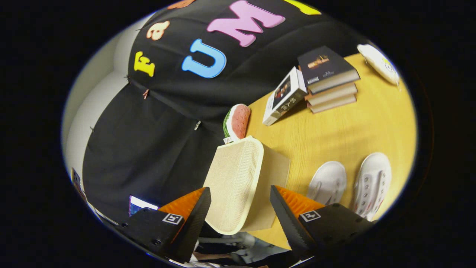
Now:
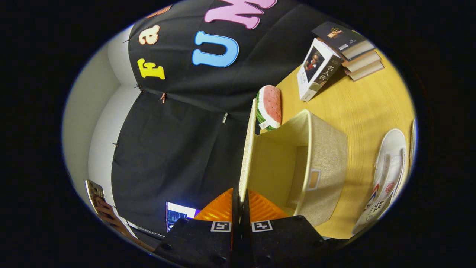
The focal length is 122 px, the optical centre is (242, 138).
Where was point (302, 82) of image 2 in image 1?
[268, 107]
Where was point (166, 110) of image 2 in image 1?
[145, 107]
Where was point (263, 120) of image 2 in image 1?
[228, 135]
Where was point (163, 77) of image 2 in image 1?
[151, 74]
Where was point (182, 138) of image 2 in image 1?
[154, 137]
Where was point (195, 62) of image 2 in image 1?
[183, 68]
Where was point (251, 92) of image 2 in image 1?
[226, 106]
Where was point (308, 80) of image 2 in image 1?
[272, 107]
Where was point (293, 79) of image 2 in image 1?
[264, 102]
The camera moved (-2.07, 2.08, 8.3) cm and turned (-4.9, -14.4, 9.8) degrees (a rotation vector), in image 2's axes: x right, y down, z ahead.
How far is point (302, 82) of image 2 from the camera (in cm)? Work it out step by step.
In image 1: (268, 107)
Lens distortion: too large to triangulate
Depth ≈ 38.5 cm
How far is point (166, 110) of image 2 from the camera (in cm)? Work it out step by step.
In image 1: (145, 107)
Lens distortion: too large to triangulate
Depth ≈ 101.1 cm
